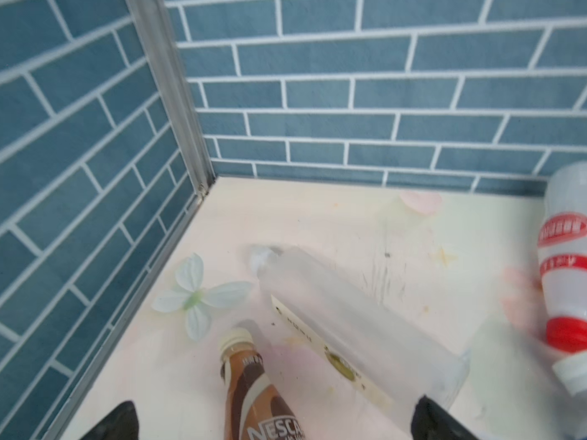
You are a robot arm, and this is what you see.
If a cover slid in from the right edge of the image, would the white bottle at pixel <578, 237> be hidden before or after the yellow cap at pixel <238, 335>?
before
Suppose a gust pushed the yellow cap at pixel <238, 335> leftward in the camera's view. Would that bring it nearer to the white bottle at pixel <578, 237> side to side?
no
